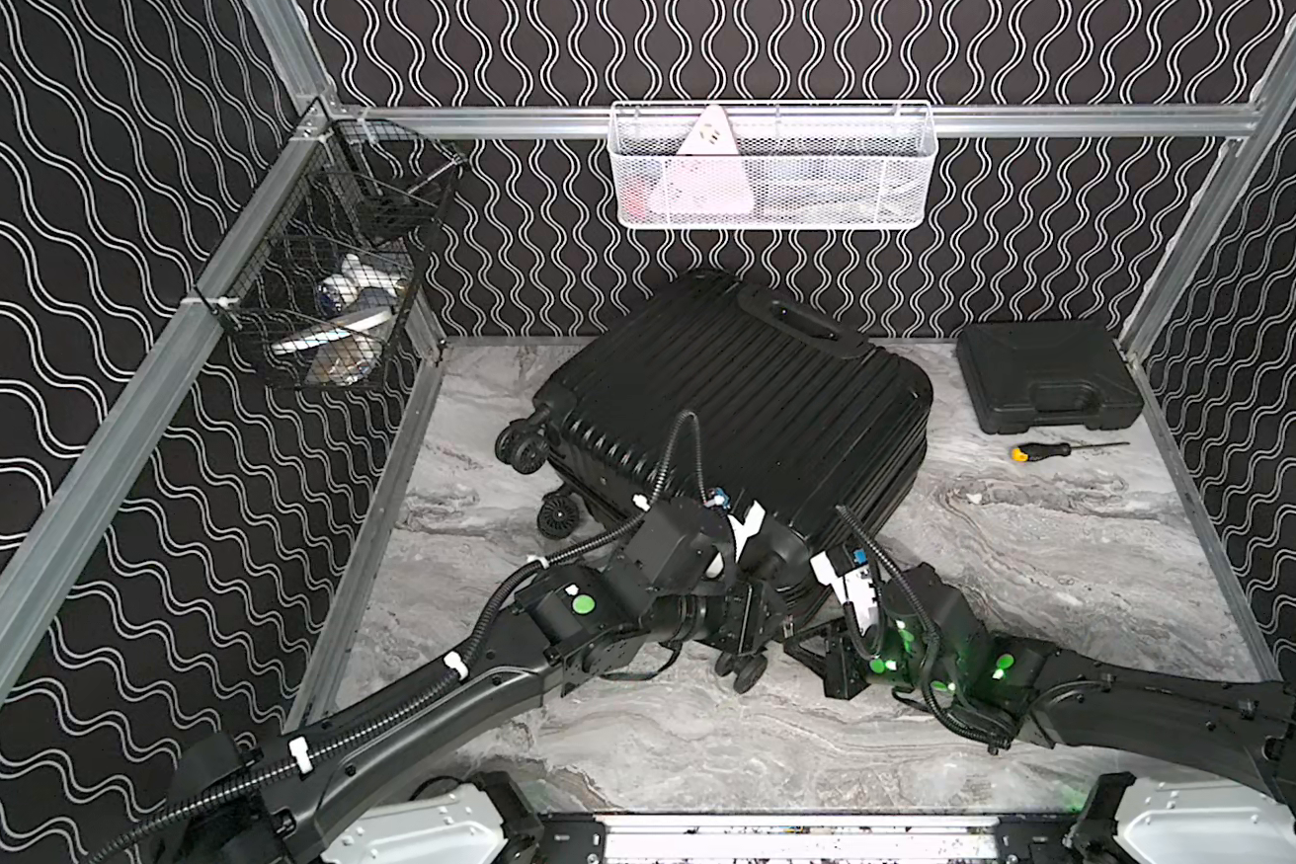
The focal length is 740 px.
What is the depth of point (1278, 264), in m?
0.93
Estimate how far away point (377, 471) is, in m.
1.11
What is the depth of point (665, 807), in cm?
79.3
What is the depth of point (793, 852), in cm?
77.1
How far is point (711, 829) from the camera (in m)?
0.79
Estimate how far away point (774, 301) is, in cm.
98.5
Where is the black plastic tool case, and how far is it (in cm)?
(1015, 375), 111.6 cm
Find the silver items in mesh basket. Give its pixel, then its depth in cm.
(352, 304), 86.8 cm
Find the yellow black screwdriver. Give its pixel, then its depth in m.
(1019, 452), 1.064 m
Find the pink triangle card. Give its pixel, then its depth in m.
(707, 176), 0.875 m
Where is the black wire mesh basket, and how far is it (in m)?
(314, 296), 0.859 m
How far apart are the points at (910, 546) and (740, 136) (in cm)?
58.1
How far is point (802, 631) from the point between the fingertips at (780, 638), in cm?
4.0
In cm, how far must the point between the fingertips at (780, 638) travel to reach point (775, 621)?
8.2
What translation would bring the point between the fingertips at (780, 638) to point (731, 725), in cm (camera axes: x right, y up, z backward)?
-5.4, -11.4, -4.8
